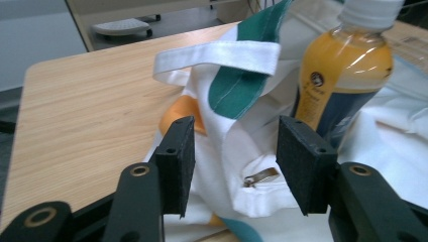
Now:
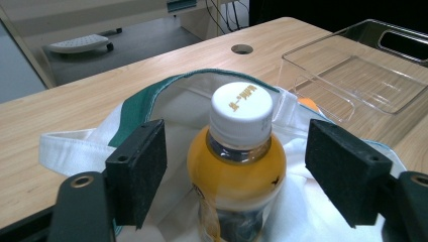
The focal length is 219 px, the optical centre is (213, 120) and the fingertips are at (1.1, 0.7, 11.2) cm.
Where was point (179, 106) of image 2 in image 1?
[283, 32]
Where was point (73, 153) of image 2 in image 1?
[210, 49]
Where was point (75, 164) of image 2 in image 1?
[214, 55]
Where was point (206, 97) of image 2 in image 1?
[308, 25]
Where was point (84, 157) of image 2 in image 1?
[222, 50]
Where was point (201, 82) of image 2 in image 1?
[311, 7]
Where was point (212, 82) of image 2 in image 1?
[321, 7]
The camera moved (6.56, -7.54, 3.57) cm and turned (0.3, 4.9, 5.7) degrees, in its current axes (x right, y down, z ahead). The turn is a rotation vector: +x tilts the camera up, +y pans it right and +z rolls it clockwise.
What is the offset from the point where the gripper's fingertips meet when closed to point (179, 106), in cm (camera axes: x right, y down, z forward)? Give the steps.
Same point in image 1: (283, 32)
Lens distortion: small
With the camera's turn undone = (283, 32) rotated by (-0.3, -4.9, -5.7) degrees = (254, 30)
Disparity in y = 30 - 106 = -76 px
Pixels from centre = 30 - 120 = -90 px
Depth = (focal length · move down - pixels from centre · move ahead) / disparity = (219 · (-7.54) - (-90) · 3.57) / (-76) = (-1651.26 - (-321.3)) / (-76) = -1329.96 / (-76) = 17.5 cm
Right of the camera = (x - centre x) · depth / focal length = (179 - 213) · 17.5 / 219 = -2.7 cm
Down from the camera = (y - centre y) · depth / focal length = (106 - 120) · 17.5 / 219 = -1.1 cm
Offset = (right, down, depth) - fingertips = (-2.7, -1.1, 17.5) - (1.1, 0.7, 11.2) = (-3.8, -1.8, 6.3) cm
If I closed now, would that point be between the fingertips? no
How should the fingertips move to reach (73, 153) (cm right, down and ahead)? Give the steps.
Same point in image 1: (210, 49)
Lens distortion: small
With the camera's turn undone = (210, 49) rotated by (-0.3, -4.9, -5.7) degrees = (184, 51)
Disparity in x = 184 - 73 = 111 px
Pixels from centre = 184 - 213 = -29 px
Depth = (focal length · move right - pixels from centre · move ahead) / disparity = (219 · 6.56 - (-29) · 3.57) / 111 = (1436.64 - (-103.53)) / 111 = 1540.17 / 111 = 13.9 cm
Right of the camera = (x - centre x) · depth / focal length = (73 - 213) · 13.9 / 219 = -8.9 cm
Down from the camera = (y - centre y) · depth / focal length = (153 - 120) · 13.9 / 219 = 2.1 cm
Offset = (right, down, depth) - fingertips = (-8.9, 2.1, 13.9) - (1.1, 0.7, 11.2) = (-10.0, 1.4, 2.7) cm
If I closed now, would that point be between the fingertips? no
